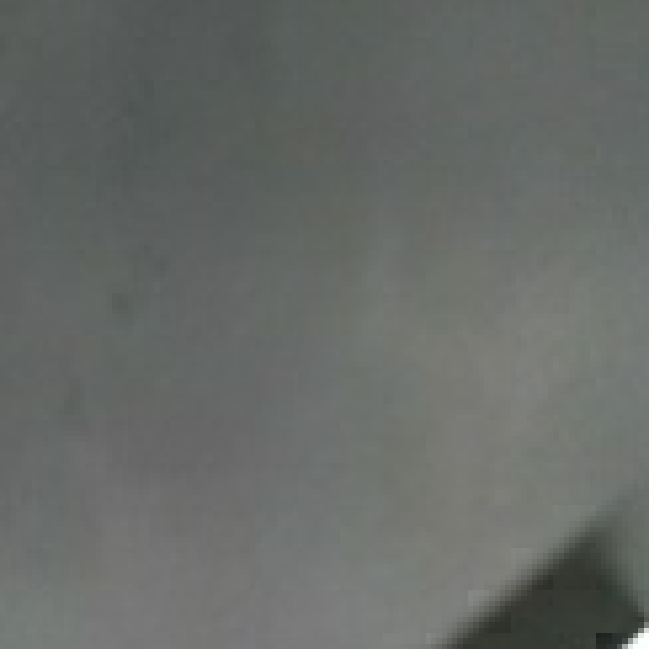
Give the 3D distance separating the spot at pixel column 109, row 449 and the spot at pixel column 125, row 130. [centimetres] Answer: The spot at pixel column 109, row 449 and the spot at pixel column 125, row 130 sit about 3.5 cm from each other.
Does the gap between the lens and the spot at pixel column 523, row 587 exceed 30 cm? (yes/no) Answer: no
Can you measure the spot at pixel column 369, row 226 to the spot at pixel column 492, row 529 in centimetres? Answer: The Euclidean distance from the spot at pixel column 369, row 226 to the spot at pixel column 492, row 529 measures 4.5 cm.
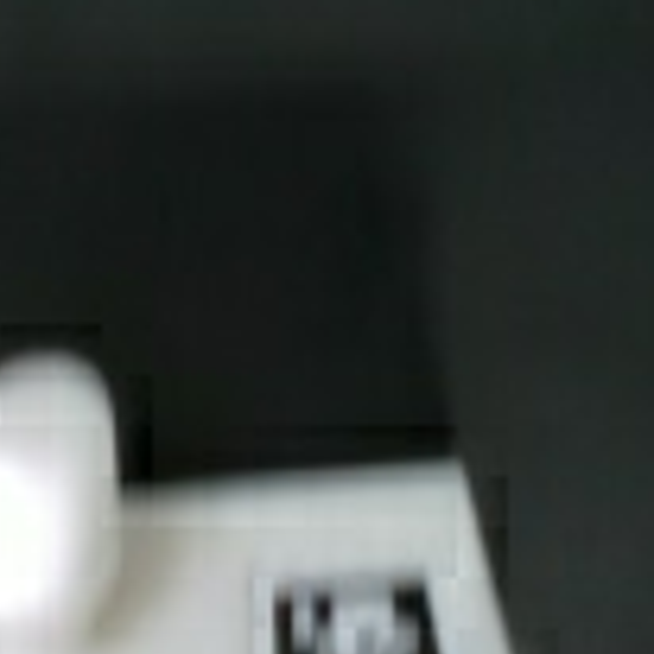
Give the 3D distance separating the spot at pixel column 168, row 549 and the spot at pixel column 269, row 434. [centimetres] Answer: The spot at pixel column 168, row 549 and the spot at pixel column 269, row 434 sit about 1.9 cm from each other.
Does the gap between the lens and the spot at pixel column 384, row 638 exceed 8 cm? (yes/no) Answer: yes
Can you measure the spot at pixel column 473, row 631 to the spot at pixel column 263, row 263 in centimetres? Answer: The Euclidean distance from the spot at pixel column 473, row 631 to the spot at pixel column 263, row 263 measures 4.2 cm.
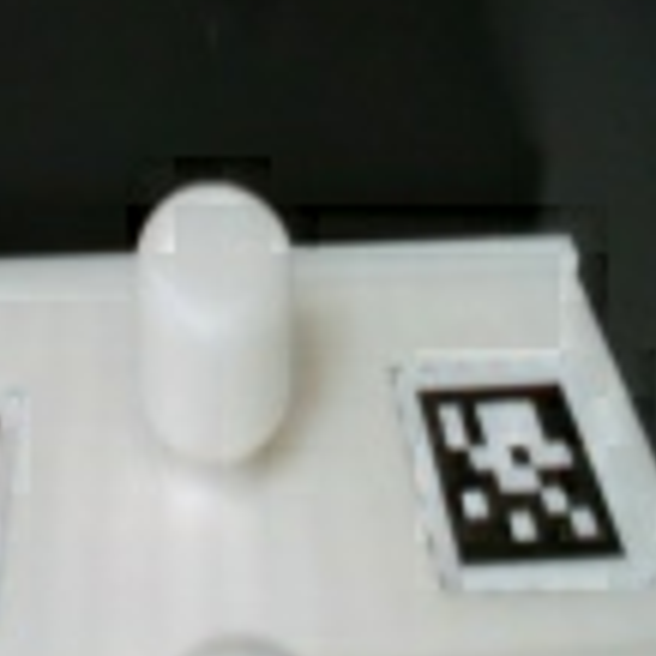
Give the 3D distance separating the spot at pixel column 466, row 153 and the spot at pixel column 382, row 183. [centimetres] Answer: The spot at pixel column 466, row 153 and the spot at pixel column 382, row 183 sit about 1.3 cm from each other.
Does the gap between the lens and the spot at pixel column 382, row 183 exceed 8 cm? (yes/no) Answer: yes
Can you measure the spot at pixel column 352, row 141 to the spot at pixel column 309, row 165 in centimetres? Answer: The Euclidean distance from the spot at pixel column 352, row 141 to the spot at pixel column 309, row 165 measures 0.7 cm.
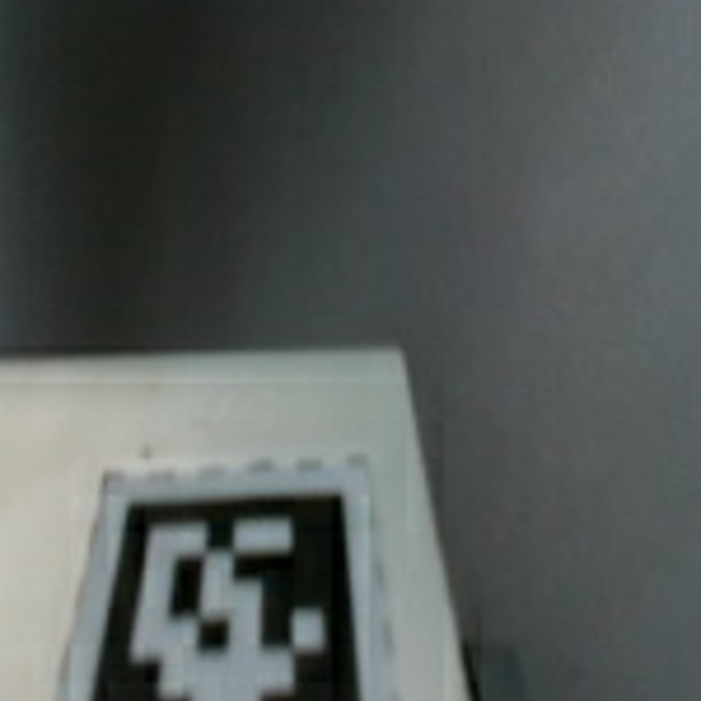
Give the 3D distance separating the spot at pixel column 623, row 595 and the spot at pixel column 511, row 165. [centimetres] Answer: The spot at pixel column 623, row 595 and the spot at pixel column 511, row 165 sit about 6.5 cm from each other.
Does the gap between the lens and the spot at pixel column 623, row 595 exceed 30 cm? (yes/no) Answer: no
Can you measure the spot at pixel column 179, row 123 to the spot at pixel column 436, row 16 in centimetres? Answer: The Euclidean distance from the spot at pixel column 179, row 123 to the spot at pixel column 436, row 16 measures 4.6 cm.
